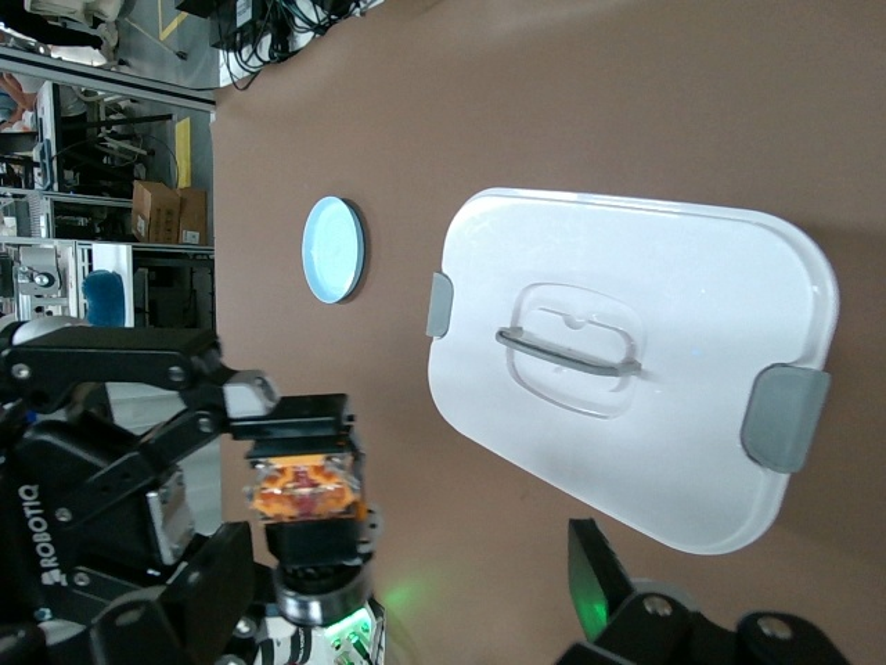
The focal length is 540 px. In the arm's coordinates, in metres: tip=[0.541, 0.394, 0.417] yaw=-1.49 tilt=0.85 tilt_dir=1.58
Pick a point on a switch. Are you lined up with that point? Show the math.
Switch: pixel (309, 492)
Where the gripper would land if lowered vertically: (735, 407)
Offset right in the image ≈ -0.020 m
Offset up in the image ≈ 0.012 m, after correcting for the viewing angle (in raw pixels, the point is below the landing spot)
Image right, in the arm's axes = (cos(yaw), sin(yaw)) = (cos(-1.49), sin(-1.49)) = (0.081, -0.997)
Image up, in the arm's axes = (-sin(yaw), cos(yaw)) = (0.997, 0.081)
Move = offset right × image right + offset up × image up = -0.020 × (0.081, -0.997) + 0.012 × (0.997, 0.081) = (0.010, 0.021) m
New position = tip + move = (0.541, 0.394) + (0.010, 0.021) = (0.551, 0.415) m
Length of the move = √(0.010² + 0.021²) = 0.023 m
Lined up (within 0.02 m)? 0.023 ≥ 0.02, so no
